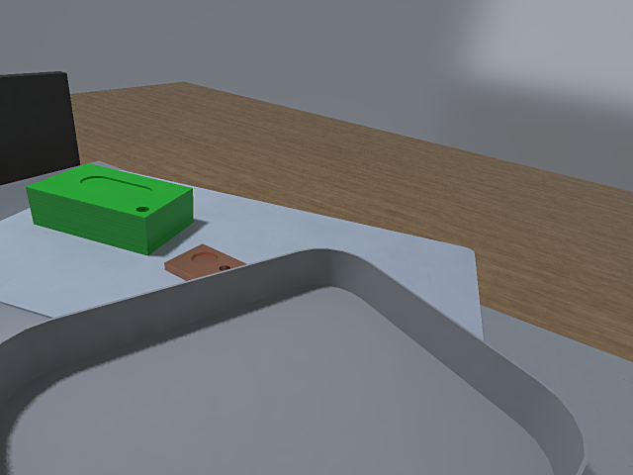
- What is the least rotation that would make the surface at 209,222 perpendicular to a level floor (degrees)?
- Around 90°.
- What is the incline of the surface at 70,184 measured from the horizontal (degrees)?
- Around 0°.
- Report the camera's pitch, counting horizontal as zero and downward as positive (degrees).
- Around 28°.
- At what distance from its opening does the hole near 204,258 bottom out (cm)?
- Around 0.3 cm.
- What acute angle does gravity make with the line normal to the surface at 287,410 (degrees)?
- Around 0°.
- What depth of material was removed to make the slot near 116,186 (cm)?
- Around 0.3 cm.
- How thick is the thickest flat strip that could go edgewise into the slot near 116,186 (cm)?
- Around 3.9 cm.
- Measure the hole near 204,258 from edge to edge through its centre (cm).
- Around 3.2 cm.
